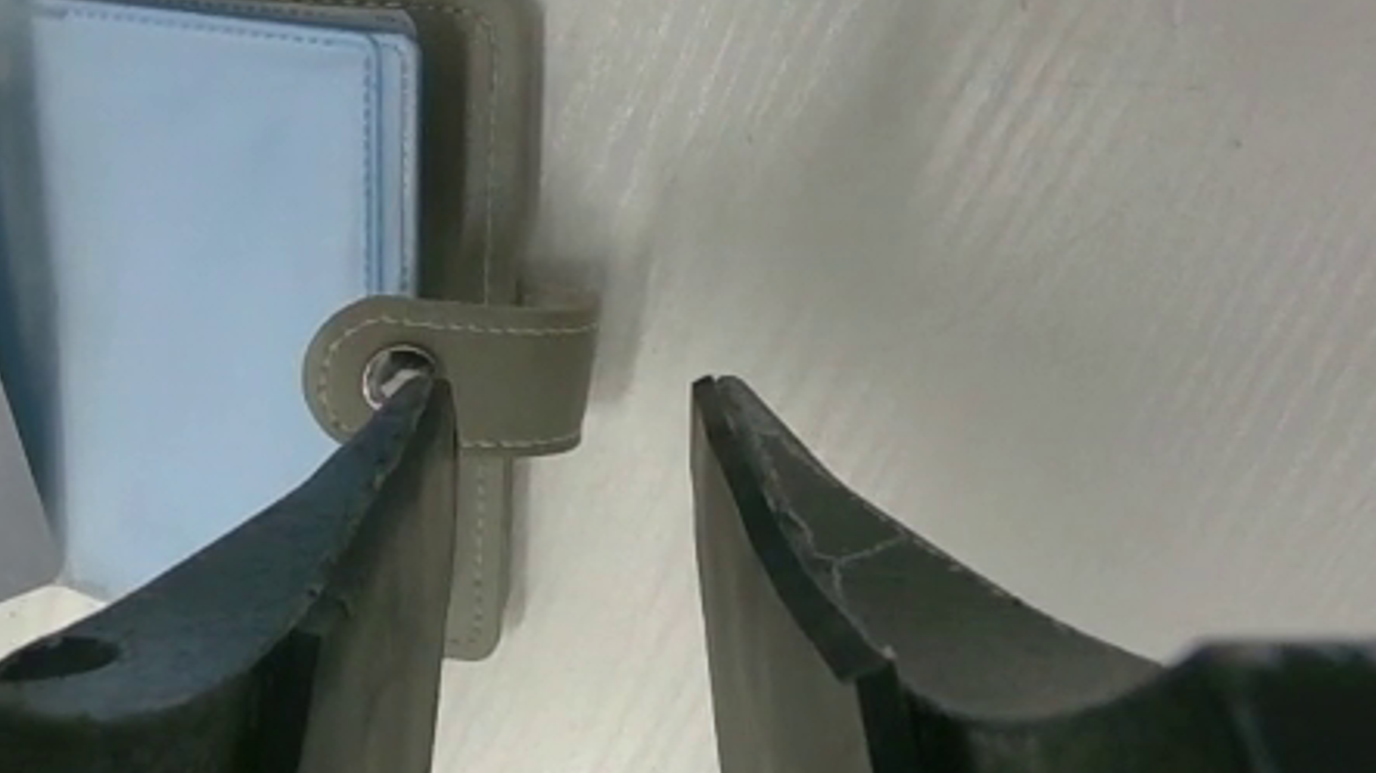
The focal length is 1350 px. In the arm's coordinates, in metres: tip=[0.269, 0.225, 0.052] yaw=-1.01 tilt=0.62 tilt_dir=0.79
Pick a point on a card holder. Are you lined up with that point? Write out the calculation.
Card holder: at (510, 352)
Spot straight below the gripper: (622, 275)
Offset right in the picture ~ -0.011 m
Offset up in the picture ~ -0.004 m
Picture right, in the arm's axes = (cos(yaw), sin(yaw)) = (cos(-1.01), sin(-1.01)) = (0.532, -0.847)
Picture up, in the arm's axes = (-sin(yaw), cos(yaw)) = (0.847, 0.532)
Move = offset right * picture right + offset up * picture up = -0.011 * (0.532, -0.847) + (-0.004) * (0.847, 0.532) = (-0.009, 0.007) m
Goal = tip + move = (0.269, 0.225) + (-0.009, 0.007) = (0.260, 0.232) m
Length of the move = sqrt((-0.009)**2 + 0.007**2) = 0.011 m
Lined up (within 0.02 m)? 0.011 < 0.02, so yes
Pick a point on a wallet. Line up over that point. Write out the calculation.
Wallet: at (10, 26)
Spot straight below the gripper: (622, 275)
Offset right in the picture ~ -0.084 m
Offset up in the picture ~ 0.035 m
Picture right, in the arm's axes = (cos(yaw), sin(yaw)) = (cos(-1.01), sin(-1.01)) = (0.532, -0.847)
Picture up, in the arm's axes = (-sin(yaw), cos(yaw)) = (0.847, 0.532)
Move = offset right * picture right + offset up * picture up = -0.084 * (0.532, -0.847) + 0.035 * (0.847, 0.532) = (-0.015, 0.090) m
Goal = tip + move = (0.269, 0.225) + (-0.015, 0.090) = (0.254, 0.315) m
Length of the move = sqrt((-0.015)**2 + 0.090**2) = 0.091 m
Lined up before the move (within 0.02 m)? 0.091 >= 0.02, so no
